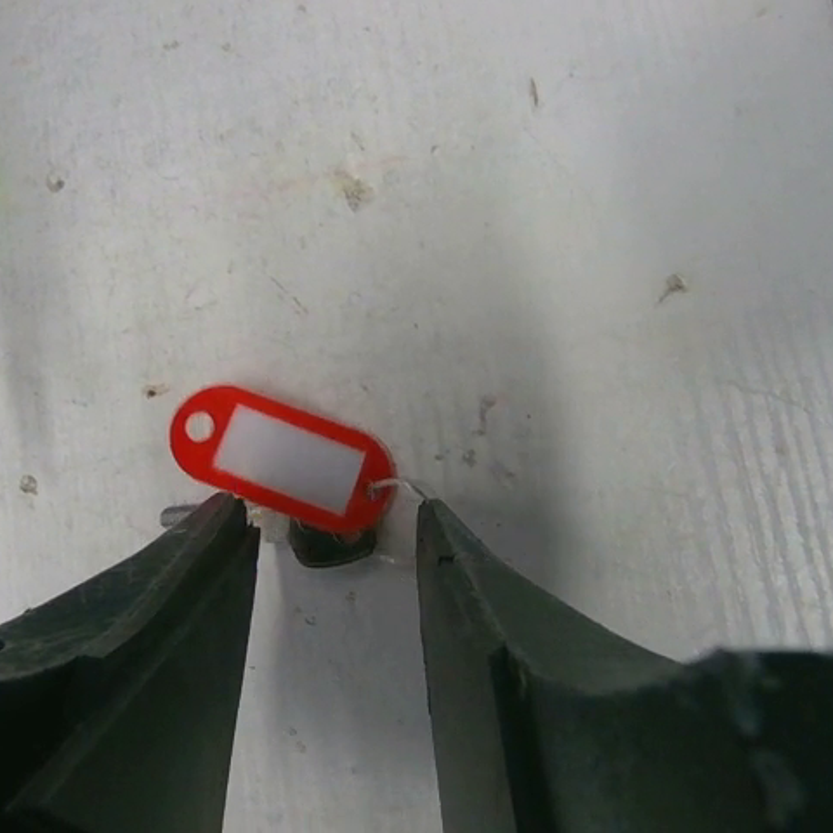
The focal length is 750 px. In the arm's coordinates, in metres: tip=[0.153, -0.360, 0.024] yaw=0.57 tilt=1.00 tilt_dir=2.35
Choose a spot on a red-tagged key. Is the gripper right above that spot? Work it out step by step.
Red-tagged key: pixel (301, 464)
Going straight down, the gripper lands at: (347, 509)
Error right in the picture ≈ -0.012 m
Error up in the picture ≈ 0.010 m
Picture right, in the arm's axes = (cos(yaw), sin(yaw)) = (cos(0.57), sin(0.57)) = (0.842, 0.540)
Picture up, in the arm's axes = (-sin(yaw), cos(yaw)) = (-0.540, 0.842)
Move = error right × picture right + error up × picture up = -0.012 × (0.842, 0.540) + 0.010 × (-0.540, 0.842) = (-0.016, 0.002) m
New position = tip + move = (0.153, -0.360) + (-0.016, 0.002) = (0.137, -0.358) m
Length of the move = √((-0.016)² + 0.002²) = 0.016 m
Lined up (within 0.02 m)? 0.016 < 0.02, so yes
